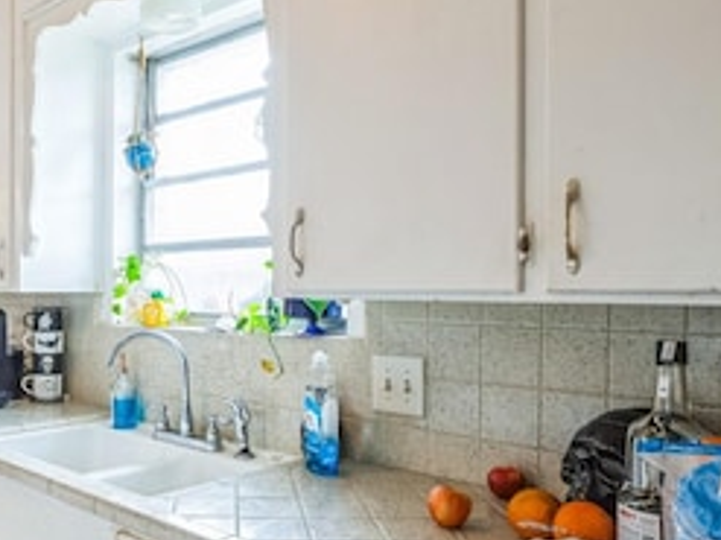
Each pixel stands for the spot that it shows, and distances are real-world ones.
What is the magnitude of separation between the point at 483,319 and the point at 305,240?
37 centimetres

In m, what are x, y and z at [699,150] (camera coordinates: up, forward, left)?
(0.14, 1.00, -0.38)

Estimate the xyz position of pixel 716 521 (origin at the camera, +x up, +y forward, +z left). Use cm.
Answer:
(-24, 83, -33)

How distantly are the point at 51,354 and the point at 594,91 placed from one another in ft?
6.05

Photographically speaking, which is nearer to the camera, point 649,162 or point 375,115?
point 649,162

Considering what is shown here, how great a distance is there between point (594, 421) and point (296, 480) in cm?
53

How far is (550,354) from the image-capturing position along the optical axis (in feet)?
4.64

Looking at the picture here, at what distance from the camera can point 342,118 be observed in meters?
1.29

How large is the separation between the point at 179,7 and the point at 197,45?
0.93ft

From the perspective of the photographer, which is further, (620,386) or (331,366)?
(331,366)

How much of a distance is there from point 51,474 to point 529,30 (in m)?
1.15

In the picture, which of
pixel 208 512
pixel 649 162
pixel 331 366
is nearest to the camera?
pixel 649 162

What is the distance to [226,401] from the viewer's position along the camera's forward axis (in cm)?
186

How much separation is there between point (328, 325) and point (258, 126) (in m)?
0.65

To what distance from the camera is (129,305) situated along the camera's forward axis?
2.13 m

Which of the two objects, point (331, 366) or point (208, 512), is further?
point (331, 366)

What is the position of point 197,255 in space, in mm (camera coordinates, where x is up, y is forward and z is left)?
(44, 2165, 501)

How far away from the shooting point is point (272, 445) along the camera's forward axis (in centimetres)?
177

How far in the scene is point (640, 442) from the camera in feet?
3.70

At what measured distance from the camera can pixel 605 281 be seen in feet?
3.48

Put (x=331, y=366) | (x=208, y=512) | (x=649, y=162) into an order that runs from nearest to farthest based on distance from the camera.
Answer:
(x=649, y=162) < (x=208, y=512) < (x=331, y=366)

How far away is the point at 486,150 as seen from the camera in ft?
3.78

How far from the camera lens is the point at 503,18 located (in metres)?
1.13
